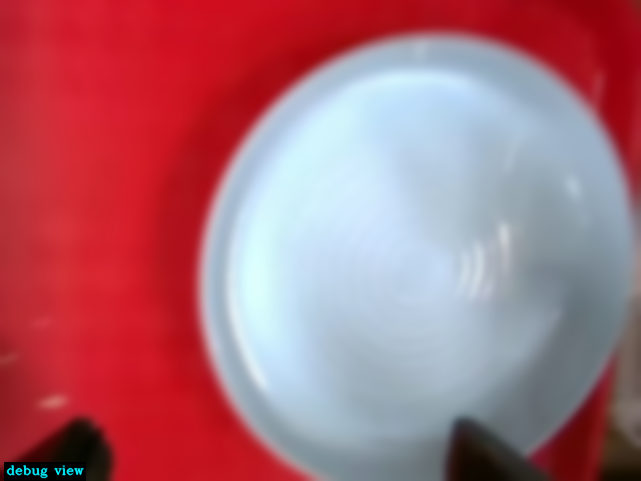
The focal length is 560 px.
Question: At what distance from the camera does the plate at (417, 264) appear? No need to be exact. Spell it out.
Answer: Twenty-four centimetres

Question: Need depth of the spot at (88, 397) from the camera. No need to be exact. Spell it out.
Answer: Twenty-one centimetres

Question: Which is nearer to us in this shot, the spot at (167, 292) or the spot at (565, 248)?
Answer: The spot at (167, 292)

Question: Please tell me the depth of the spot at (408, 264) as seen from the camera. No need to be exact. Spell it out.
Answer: Twenty-four centimetres

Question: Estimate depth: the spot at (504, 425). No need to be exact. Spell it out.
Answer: Twenty-five centimetres

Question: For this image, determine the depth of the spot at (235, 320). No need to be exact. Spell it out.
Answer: Twenty-two centimetres

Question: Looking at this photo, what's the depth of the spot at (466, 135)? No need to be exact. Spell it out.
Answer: Twenty-four centimetres

